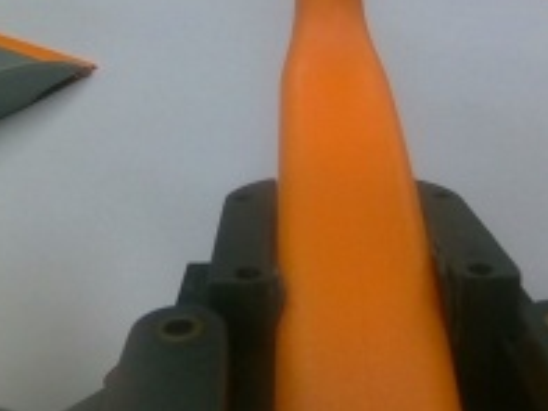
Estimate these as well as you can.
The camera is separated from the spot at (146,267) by 19.9 centimetres.
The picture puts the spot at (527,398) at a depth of 7.0 centimetres.
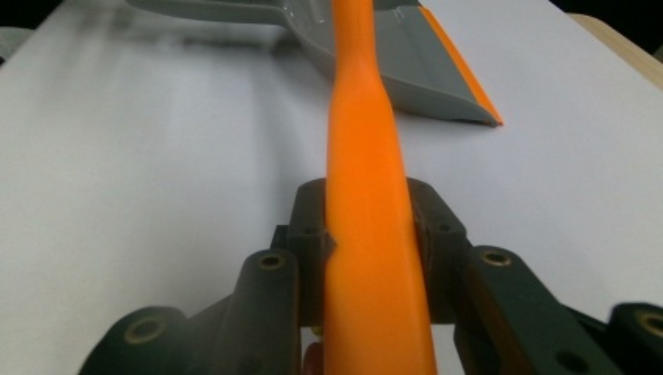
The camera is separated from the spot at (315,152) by 19.4 centimetres.
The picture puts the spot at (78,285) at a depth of 13.2 centimetres.
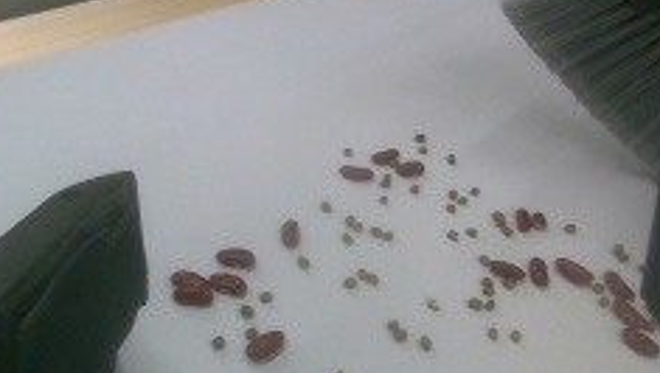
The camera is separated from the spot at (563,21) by 29.6 centimetres.
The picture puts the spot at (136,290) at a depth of 9.0 centimetres.
